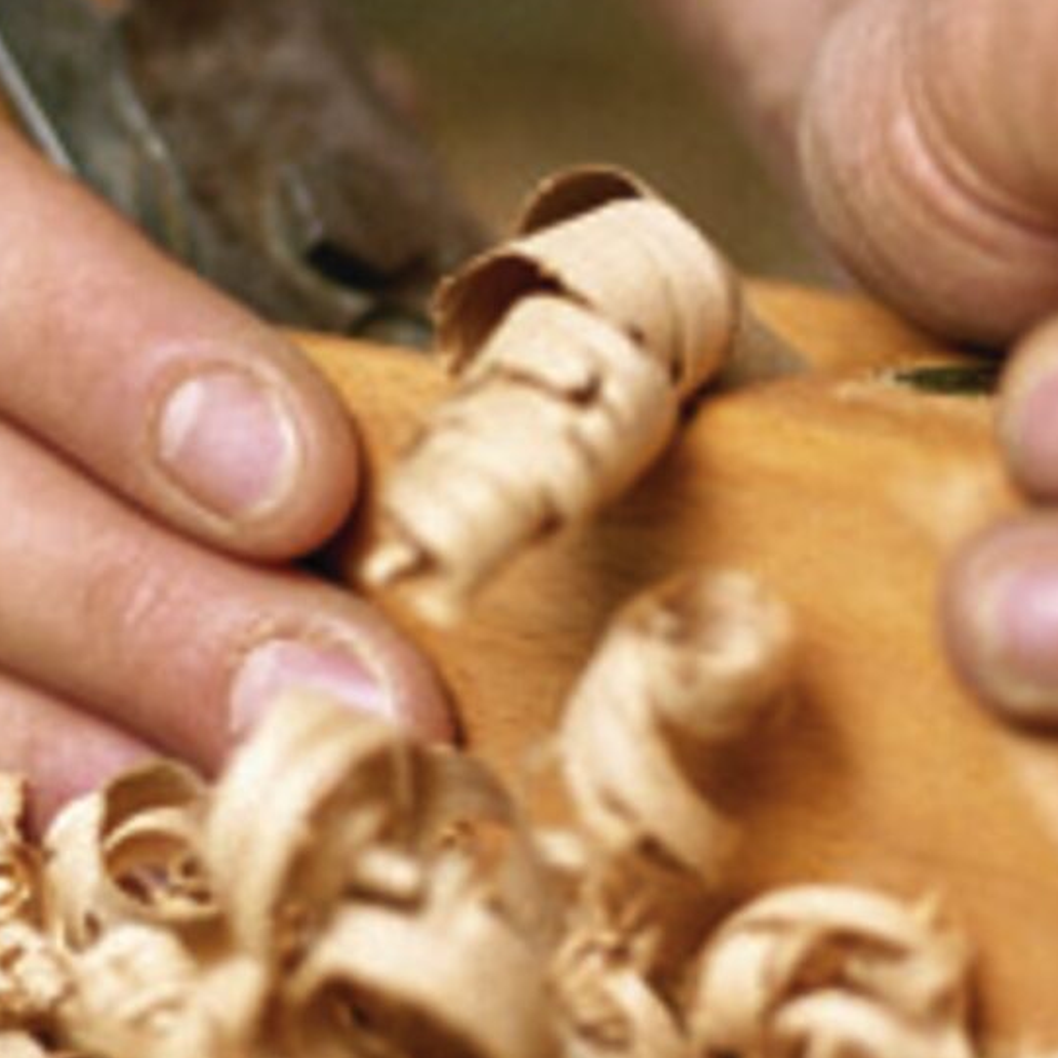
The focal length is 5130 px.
1. From this vantage point, how far off is the point at x=319, y=652? (in inches) Round it.
About 20 in
2. Answer this for the image: the point at x=241, y=180 closer to the camera than the curled wood shaving @ x=555, y=381? True or false?
False
3. The point at x=241, y=180 to the curled wood shaving @ x=555, y=381, how far? (in inches) Round it.
About 4 in
4. What's the distance from my viewpoint to the point at x=891, y=680? (in inches) Round it.
About 18 in
5. How distant is the point at x=891, y=680 from the point at x=319, y=652? (in inches) Round it.
About 3 in
